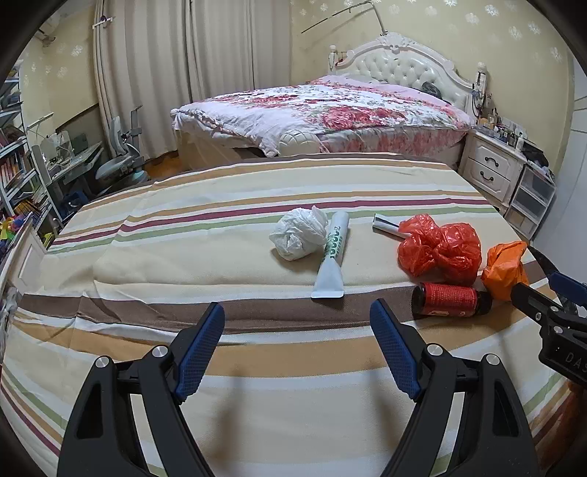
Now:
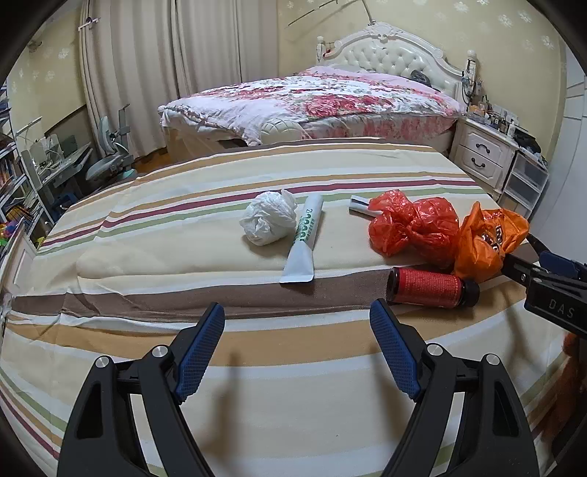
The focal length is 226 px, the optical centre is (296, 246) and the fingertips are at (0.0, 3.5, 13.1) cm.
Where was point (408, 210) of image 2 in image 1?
[436, 233]
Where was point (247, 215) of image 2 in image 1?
[279, 231]
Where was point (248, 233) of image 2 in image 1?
[279, 248]
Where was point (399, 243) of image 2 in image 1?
[426, 264]
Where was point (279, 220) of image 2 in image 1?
[311, 237]
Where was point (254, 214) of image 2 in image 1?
[286, 229]
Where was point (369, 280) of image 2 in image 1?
[394, 296]
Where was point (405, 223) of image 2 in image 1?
[432, 246]
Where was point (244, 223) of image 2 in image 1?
[274, 237]
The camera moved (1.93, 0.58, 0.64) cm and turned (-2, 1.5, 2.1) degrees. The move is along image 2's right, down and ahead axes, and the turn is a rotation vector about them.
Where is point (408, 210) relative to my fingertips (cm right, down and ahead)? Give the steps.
Match in image 1: (436, 233)
Lens distortion: too large to triangulate
Depth by eye ≈ 15.5 cm
Right of the camera ≈ 8.5 cm
Down from the camera ≈ -2.8 cm
Offset = (right, down, depth) - fingertips = (8.5, -2.8, 15.5) - (0.0, 3.5, 13.1) = (8.5, -6.3, 2.4) cm
Would the fingertips close on that exact spot? no
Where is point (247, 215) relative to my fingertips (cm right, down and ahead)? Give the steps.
Match in image 1: (279, 231)
Lens distortion: small
Without the rotation = (279, 231) rotated by (2, -1.5, -2.1) degrees = (272, 224)
Shift in x = 272 - 247 = 25 px
Pixels from centre = 272 - 296 = -24 px
Depth = (focal length * move right - pixels from centre * move ahead) / shift = (226 * 1.93 - (-24) * 0.64) / 25 = (436.18 - (-15.36)) / 25 = 451.54 / 25 = 18.1 cm
Right of the camera = (x - centre x) * depth / focal length = (247 - 296) * 18.1 / 226 = -3.9 cm
Down from the camera = (y - centre y) * depth / focal length = (215 - 246) * 18.1 / 226 = -2.5 cm
Offset = (right, down, depth) - fingertips = (-3.9, -2.5, 18.1) - (0.0, 3.5, 13.1) = (-3.9, -6.0, 5.0) cm
Would the fingertips close on that exact spot? no
